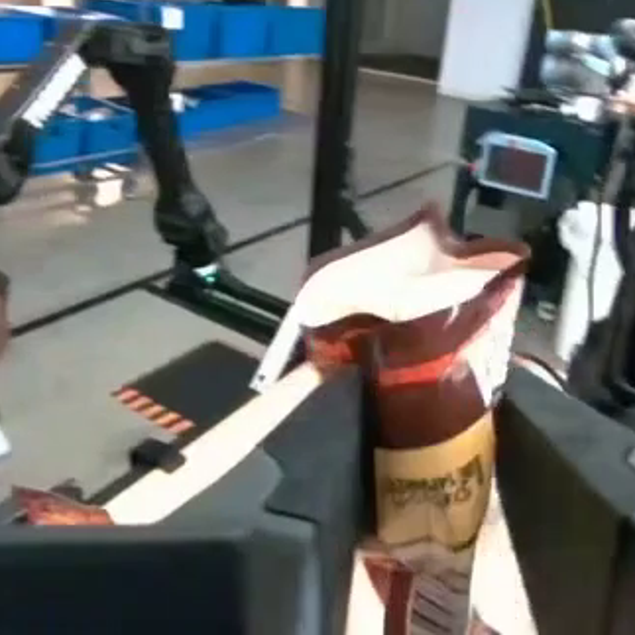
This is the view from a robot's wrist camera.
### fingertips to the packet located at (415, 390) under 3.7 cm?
Yes

